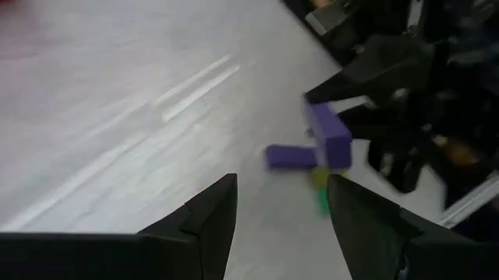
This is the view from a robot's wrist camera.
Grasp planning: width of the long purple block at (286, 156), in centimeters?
2.9 centimetres
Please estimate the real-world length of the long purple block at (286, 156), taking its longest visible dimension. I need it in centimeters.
6.6 centimetres
